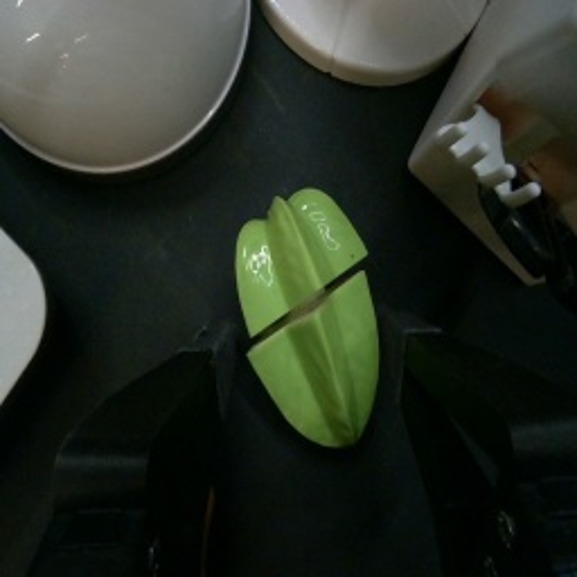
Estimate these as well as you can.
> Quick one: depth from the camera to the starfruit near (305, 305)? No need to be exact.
12 cm.
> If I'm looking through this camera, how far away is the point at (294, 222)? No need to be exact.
It's 13 cm away.
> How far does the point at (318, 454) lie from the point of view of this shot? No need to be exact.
Roughly 15 cm from the viewpoint.
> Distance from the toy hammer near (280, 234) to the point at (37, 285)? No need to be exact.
I'd need a view that shows the toy hammer, and this one doesn't.
